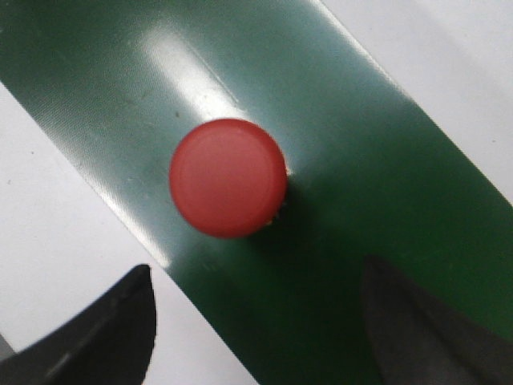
### How far should the jaws open to grab the red button?
3.2 cm

### What's the camera depth reading for the red button?
10.5 cm

